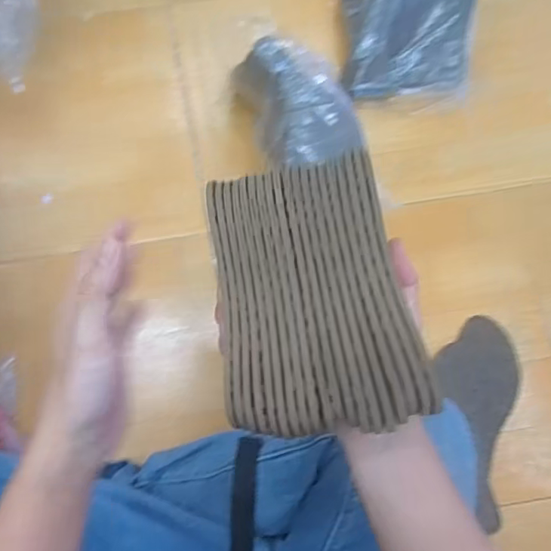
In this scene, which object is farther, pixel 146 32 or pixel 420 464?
pixel 146 32

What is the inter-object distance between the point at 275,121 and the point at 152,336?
31.0cm

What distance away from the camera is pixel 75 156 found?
28.66 inches

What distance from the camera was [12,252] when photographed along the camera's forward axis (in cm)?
69.1

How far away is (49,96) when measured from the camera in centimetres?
74.6

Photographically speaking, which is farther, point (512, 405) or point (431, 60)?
point (431, 60)

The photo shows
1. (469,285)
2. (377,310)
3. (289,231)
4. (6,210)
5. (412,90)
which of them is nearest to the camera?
(377,310)

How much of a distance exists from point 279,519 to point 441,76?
66.1 centimetres

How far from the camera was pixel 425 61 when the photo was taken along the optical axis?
0.851m

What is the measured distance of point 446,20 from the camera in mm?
851

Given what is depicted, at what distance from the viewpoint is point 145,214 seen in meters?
0.718

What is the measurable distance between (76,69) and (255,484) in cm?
61.5

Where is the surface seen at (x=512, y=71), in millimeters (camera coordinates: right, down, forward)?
(344, -302, 924)

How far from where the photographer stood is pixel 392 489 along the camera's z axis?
34.0cm

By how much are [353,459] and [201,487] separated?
24.5 centimetres

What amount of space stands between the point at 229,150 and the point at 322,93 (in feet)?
0.497

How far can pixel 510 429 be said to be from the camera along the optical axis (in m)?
0.694

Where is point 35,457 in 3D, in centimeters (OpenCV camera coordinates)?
(-13.2, 10.1, 27.2)

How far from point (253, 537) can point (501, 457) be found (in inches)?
13.10

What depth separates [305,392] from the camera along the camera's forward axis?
0.310m

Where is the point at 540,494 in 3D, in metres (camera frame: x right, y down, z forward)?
(0.300, 0.259, 0.671)

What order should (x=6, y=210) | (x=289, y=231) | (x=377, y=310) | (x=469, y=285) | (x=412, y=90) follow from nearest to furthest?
(x=377, y=310), (x=289, y=231), (x=6, y=210), (x=469, y=285), (x=412, y=90)

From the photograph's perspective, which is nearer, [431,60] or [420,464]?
[420,464]
